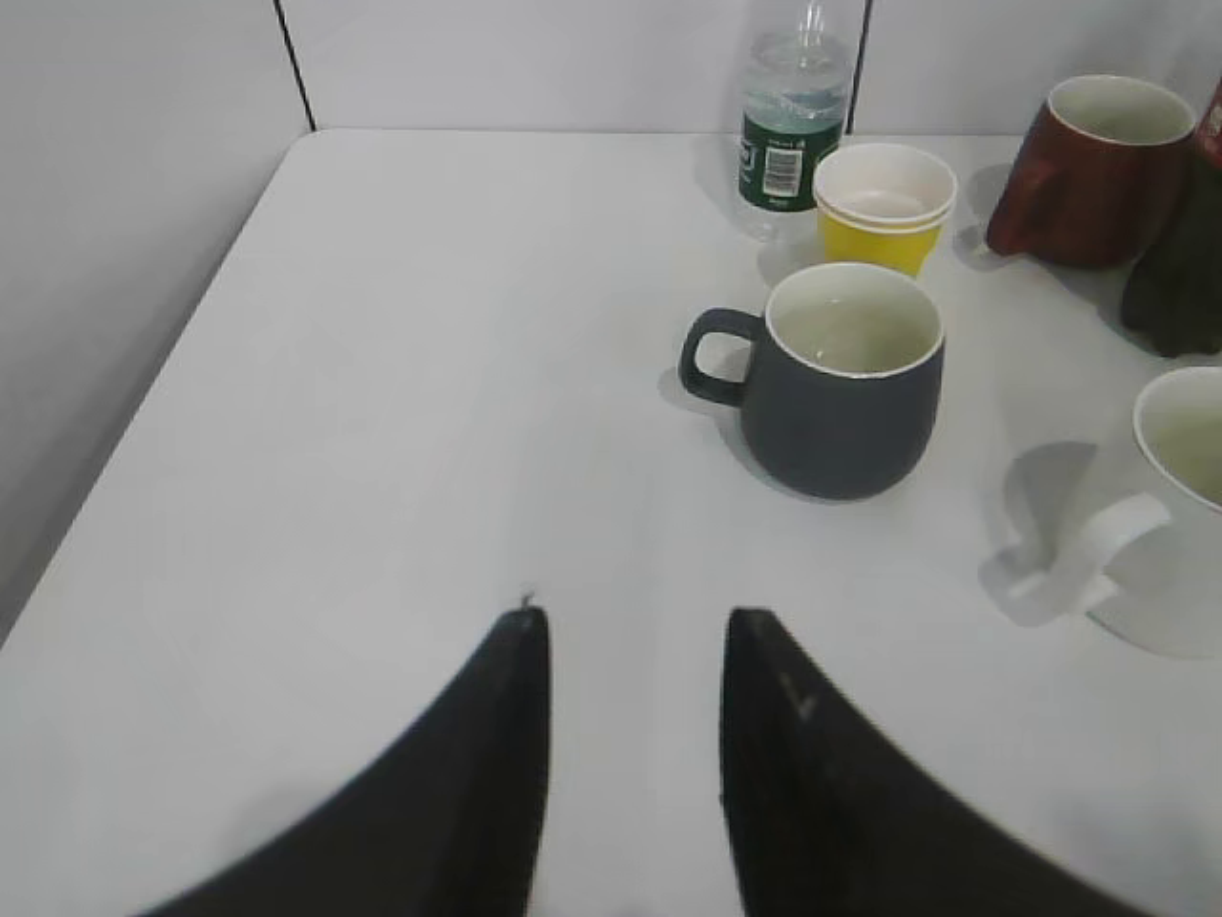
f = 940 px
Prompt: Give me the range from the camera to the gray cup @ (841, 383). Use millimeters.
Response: 382

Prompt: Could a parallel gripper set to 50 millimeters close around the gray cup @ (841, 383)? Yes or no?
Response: no

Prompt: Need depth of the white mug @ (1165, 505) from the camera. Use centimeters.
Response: 34.9

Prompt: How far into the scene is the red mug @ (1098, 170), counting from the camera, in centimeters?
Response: 51.3

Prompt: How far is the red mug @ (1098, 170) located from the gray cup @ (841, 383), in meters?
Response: 0.246

